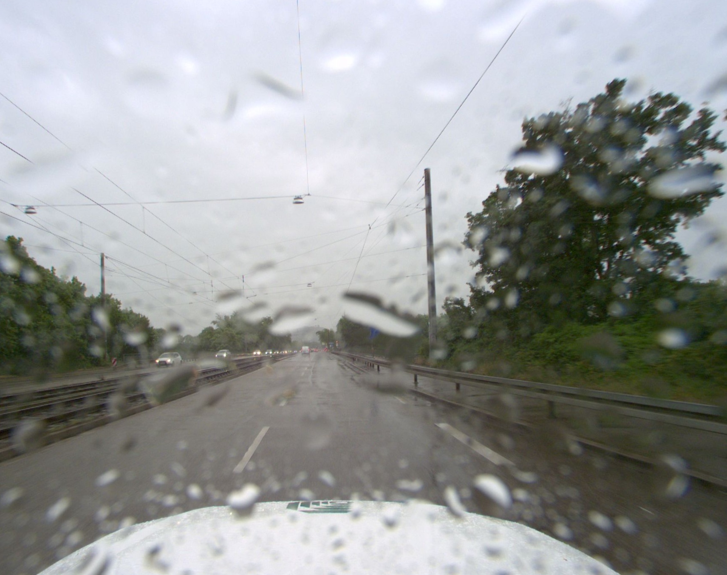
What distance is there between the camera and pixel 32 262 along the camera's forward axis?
33.9 m

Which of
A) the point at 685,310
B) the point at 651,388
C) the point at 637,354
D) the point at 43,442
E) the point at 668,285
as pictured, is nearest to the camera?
the point at 43,442

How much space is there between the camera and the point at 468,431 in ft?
23.6

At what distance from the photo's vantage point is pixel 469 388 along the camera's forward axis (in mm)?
13030

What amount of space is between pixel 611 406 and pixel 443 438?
2501mm

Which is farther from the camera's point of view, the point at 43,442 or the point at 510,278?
the point at 510,278

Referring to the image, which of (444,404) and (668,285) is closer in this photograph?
(444,404)

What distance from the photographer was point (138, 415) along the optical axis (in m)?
8.55

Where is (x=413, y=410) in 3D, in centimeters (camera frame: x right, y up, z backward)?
(112, -286, -953)

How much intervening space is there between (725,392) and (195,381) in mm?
16601

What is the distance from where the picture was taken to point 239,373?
2167 cm

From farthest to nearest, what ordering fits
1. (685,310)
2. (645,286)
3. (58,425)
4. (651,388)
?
(645,286)
(685,310)
(651,388)
(58,425)

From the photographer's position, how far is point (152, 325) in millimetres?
54452

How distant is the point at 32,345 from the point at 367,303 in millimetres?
25331

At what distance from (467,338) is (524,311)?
6.04 m

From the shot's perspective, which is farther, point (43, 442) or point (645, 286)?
point (645, 286)

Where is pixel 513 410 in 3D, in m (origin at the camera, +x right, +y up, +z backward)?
(3.12, -2.62, -8.94)

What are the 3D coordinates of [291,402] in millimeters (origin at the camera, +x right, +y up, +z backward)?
(-2031, -3146, -10913)

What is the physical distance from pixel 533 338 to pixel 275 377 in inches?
479

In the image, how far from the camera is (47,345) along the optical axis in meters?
28.6

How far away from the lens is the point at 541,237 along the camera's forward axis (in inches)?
601

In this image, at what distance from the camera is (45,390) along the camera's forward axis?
1358 centimetres

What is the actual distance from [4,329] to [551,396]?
116 feet
